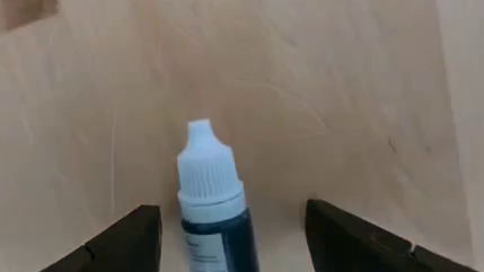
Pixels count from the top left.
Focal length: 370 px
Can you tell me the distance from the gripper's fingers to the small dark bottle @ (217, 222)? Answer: about 1.4 centimetres
